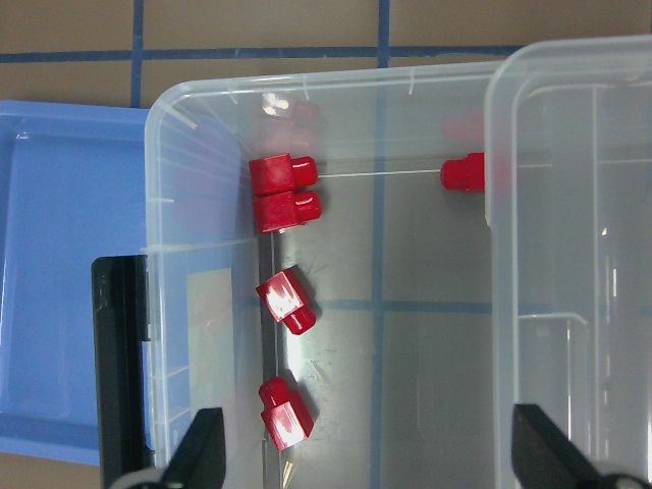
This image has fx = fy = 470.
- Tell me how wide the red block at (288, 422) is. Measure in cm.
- 3.8 cm
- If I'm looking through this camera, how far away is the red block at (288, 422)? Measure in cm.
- 41.4 cm
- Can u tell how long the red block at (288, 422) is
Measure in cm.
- 5.8 cm
